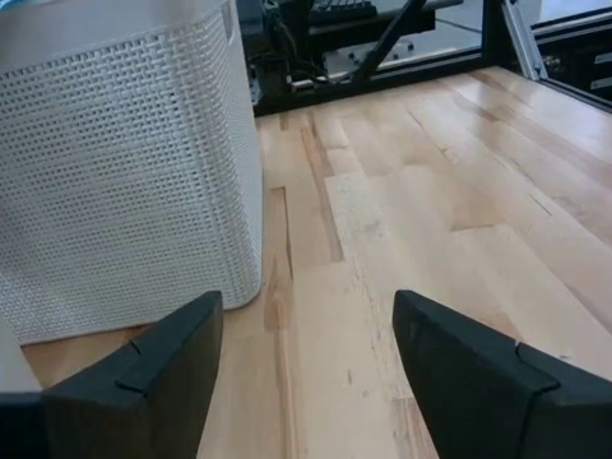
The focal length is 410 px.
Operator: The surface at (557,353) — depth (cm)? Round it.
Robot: about 24 cm
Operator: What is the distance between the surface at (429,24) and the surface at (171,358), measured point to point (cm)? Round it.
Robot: about 116 cm
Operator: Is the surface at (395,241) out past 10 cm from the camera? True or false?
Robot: true
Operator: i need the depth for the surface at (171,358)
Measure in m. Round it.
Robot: about 0.07 m
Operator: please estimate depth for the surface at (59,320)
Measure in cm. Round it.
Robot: about 31 cm
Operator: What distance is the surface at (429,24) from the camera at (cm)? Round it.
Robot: about 105 cm
